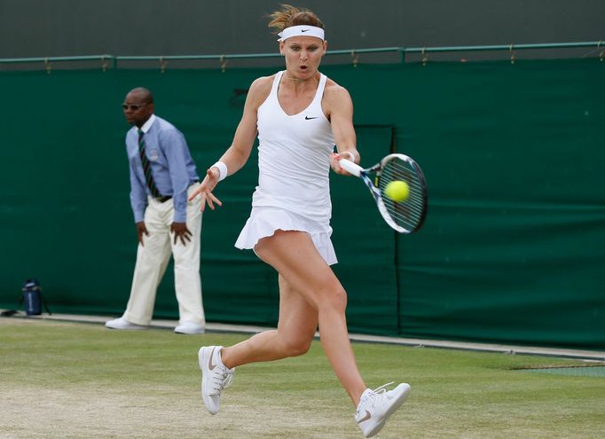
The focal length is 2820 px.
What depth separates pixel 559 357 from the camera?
69.5 ft

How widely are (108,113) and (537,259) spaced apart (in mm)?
5915

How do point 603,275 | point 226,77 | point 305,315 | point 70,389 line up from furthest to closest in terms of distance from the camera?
1. point 226,77
2. point 603,275
3. point 70,389
4. point 305,315

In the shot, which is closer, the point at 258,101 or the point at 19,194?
the point at 258,101

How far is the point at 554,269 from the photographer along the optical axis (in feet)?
71.9

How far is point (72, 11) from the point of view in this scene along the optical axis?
101 feet

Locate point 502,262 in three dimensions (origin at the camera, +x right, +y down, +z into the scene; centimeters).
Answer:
(159, 34, 2241)

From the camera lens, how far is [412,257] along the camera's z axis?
23281 mm

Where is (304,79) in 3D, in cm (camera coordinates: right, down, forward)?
(1, -69, 1384)

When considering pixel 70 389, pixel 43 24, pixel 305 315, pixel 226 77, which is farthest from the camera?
pixel 43 24

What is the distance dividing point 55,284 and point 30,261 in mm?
406

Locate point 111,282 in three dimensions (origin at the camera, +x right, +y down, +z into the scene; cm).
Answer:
(-181, 60, 2667)

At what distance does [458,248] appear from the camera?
74.8 ft

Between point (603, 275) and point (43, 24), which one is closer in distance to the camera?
point (603, 275)

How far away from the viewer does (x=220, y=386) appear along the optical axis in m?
14.6

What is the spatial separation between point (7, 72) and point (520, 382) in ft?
34.9

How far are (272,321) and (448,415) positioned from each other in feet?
31.9

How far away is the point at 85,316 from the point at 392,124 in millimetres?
4763

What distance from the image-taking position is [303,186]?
45.0ft

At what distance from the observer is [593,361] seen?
68.5ft

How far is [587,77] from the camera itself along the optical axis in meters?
21.7

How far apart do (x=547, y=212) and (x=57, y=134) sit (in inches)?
266

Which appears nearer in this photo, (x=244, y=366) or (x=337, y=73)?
(x=244, y=366)
